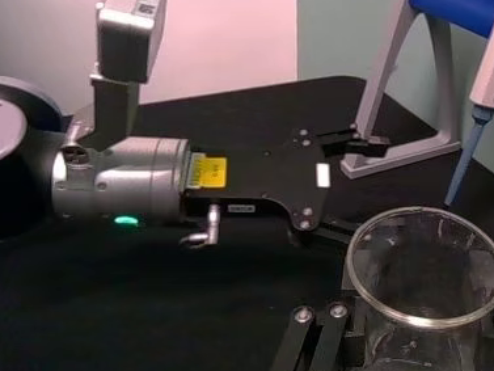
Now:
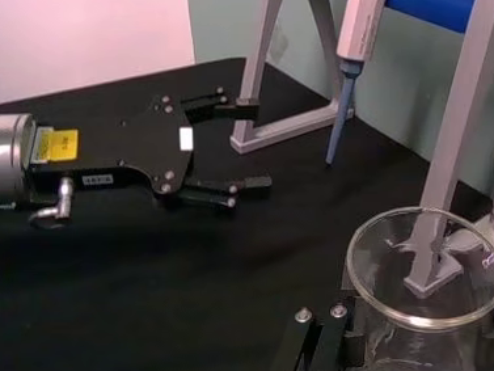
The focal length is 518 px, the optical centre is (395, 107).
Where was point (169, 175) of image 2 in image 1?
[307, 211]
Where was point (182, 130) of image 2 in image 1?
[319, 166]
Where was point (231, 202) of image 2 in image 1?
hidden
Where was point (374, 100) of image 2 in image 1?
[483, 136]
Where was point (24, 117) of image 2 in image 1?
[183, 143]
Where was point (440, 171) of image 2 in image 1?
out of view
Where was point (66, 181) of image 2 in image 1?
[214, 208]
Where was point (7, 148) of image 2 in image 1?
[169, 173]
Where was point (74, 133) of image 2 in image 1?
[223, 161]
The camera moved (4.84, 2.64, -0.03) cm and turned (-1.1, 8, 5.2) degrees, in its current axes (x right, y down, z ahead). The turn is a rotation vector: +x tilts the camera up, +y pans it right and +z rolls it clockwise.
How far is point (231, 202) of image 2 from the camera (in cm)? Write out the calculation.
In image 1: hidden, so can't triangulate
Depth by eye ≈ 34.0 cm
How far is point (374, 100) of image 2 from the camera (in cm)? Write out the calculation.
In image 1: (483, 136)
Lens distortion: small
With the camera's turn undone = (483, 136) rotated by (1.1, -8, -5.2) degrees = (412, 121)
Disparity in x = 412 - 374 = 38 px
Pixels from centre = 412 - 395 = 17 px
Depth = (focal length · move right - pixels from centre · move ahead) / disparity = (518 · 4.84 - 17 · (-0.03)) / 38 = (2507.12 - (-0.51)) / 38 = 2507.63 / 38 = 66.0 cm
